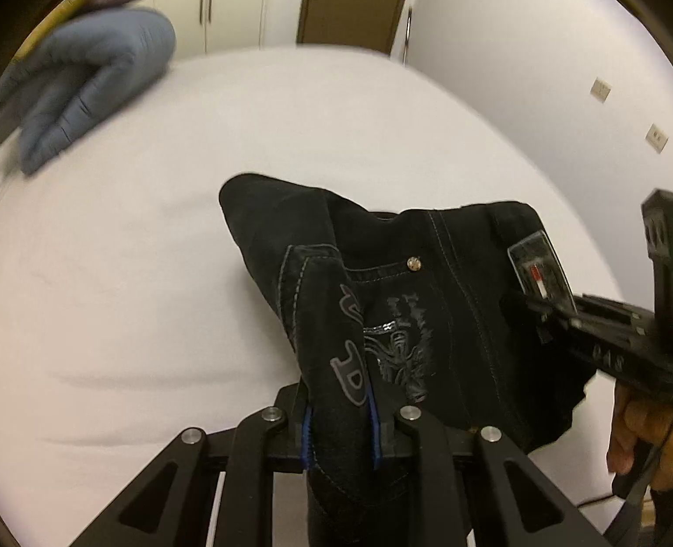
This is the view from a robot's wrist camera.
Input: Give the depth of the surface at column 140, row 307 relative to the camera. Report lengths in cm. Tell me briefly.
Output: From the lens, the surface at column 140, row 307 is about 20.0 centimetres away.
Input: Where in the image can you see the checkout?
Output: I don't see any checkout in this image.
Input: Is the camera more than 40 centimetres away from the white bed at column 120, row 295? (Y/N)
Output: N
